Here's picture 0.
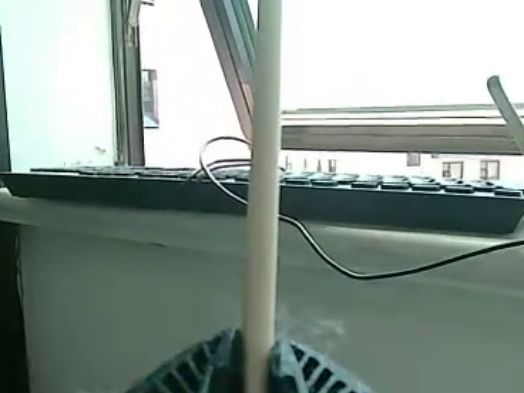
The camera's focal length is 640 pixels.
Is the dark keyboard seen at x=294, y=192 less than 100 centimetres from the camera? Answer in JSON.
{"value": true}
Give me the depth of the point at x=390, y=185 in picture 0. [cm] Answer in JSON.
{"value_cm": 40.2}
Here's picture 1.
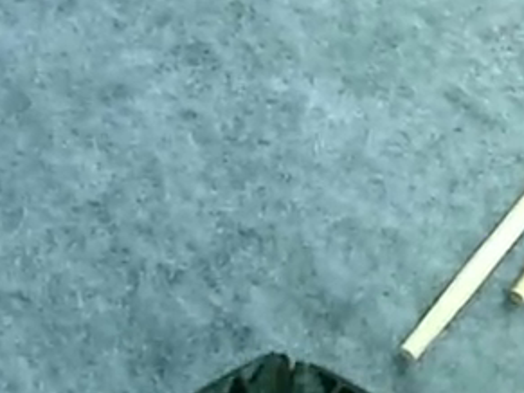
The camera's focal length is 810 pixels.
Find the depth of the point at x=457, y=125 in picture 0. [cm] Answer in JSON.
{"value_cm": 74.6}
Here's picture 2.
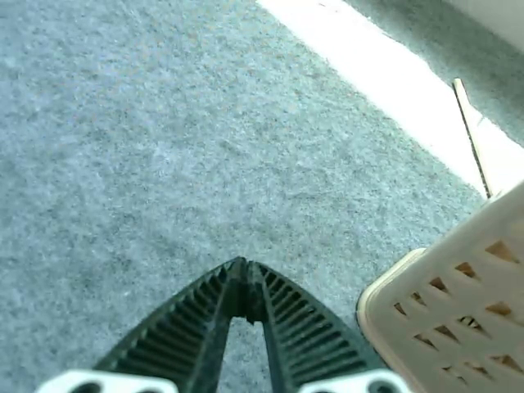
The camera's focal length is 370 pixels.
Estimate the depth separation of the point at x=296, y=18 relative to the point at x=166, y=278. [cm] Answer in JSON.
{"value_cm": 14.4}
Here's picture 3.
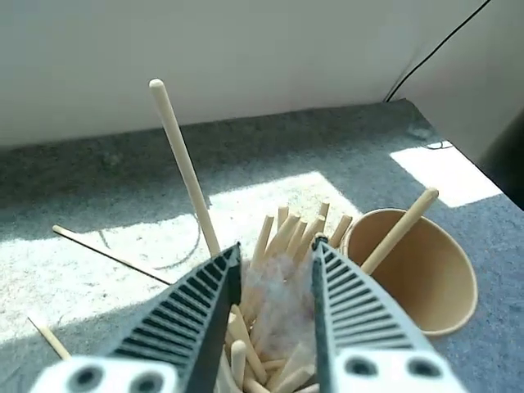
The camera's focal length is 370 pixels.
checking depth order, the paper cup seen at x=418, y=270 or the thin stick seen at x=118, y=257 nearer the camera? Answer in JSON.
{"value": "paper cup"}
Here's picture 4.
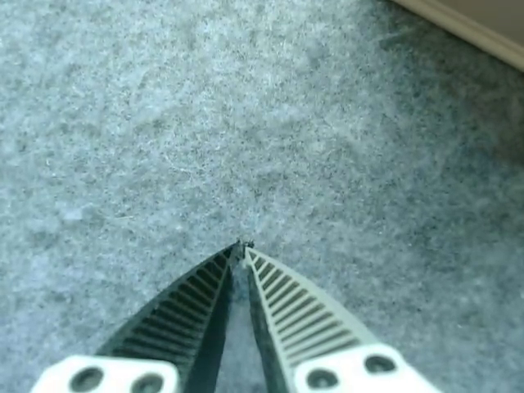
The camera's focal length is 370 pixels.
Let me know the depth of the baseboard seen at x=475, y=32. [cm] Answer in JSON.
{"value_cm": 13.8}
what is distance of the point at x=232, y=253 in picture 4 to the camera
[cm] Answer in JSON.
{"value_cm": 13.1}
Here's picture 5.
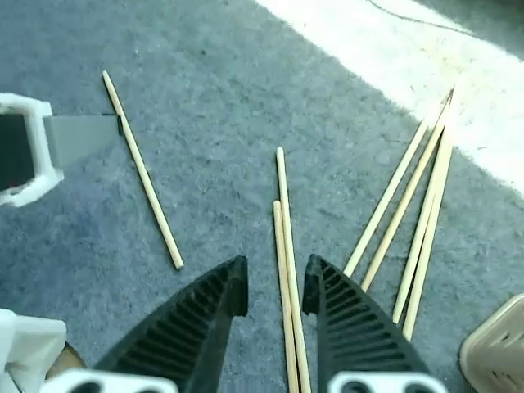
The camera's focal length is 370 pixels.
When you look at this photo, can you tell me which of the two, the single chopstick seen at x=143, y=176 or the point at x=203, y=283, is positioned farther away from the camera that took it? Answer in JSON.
{"value": "single chopstick seen at x=143, y=176"}
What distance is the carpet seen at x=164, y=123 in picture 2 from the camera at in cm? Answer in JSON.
{"value_cm": 22.9}
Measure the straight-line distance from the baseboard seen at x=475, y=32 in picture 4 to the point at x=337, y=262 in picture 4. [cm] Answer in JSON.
{"value_cm": 10.0}
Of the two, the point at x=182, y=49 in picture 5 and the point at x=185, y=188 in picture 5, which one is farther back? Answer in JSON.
{"value": "point at x=182, y=49 in picture 5"}
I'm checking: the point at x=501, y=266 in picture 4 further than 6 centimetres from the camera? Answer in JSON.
{"value": true}
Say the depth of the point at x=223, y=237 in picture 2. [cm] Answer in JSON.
{"value_cm": 19.6}
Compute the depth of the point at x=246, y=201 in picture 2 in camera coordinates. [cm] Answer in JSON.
{"value_cm": 21.1}
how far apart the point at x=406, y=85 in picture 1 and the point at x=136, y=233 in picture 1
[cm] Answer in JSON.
{"value_cm": 8.5}
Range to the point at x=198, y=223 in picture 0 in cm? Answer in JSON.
{"value_cm": 48.0}
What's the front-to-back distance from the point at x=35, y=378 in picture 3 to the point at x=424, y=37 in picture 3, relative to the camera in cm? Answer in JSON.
{"value_cm": 30.0}
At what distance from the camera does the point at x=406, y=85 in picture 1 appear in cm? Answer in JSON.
{"value_cm": 22.5}
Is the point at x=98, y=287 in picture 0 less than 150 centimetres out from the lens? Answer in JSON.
{"value": true}
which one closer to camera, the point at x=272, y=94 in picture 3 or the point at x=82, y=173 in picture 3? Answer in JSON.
{"value": "point at x=82, y=173 in picture 3"}
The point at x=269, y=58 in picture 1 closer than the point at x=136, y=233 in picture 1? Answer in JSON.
{"value": false}
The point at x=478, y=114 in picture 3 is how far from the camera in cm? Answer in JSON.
{"value_cm": 88.0}
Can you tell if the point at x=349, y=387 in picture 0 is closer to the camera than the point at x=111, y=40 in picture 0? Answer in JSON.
{"value": true}
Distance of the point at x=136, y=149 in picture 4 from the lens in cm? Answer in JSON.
{"value_cm": 14.5}
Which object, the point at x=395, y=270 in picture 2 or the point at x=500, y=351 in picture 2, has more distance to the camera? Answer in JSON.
{"value": "point at x=395, y=270 in picture 2"}
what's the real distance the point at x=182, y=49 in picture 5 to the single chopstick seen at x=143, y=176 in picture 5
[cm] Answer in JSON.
{"value_cm": 13.0}
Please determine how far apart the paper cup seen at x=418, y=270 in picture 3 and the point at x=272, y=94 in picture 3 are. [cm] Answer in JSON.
{"value_cm": 36.8}
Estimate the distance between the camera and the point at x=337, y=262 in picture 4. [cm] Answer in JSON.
{"value_cm": 13.6}
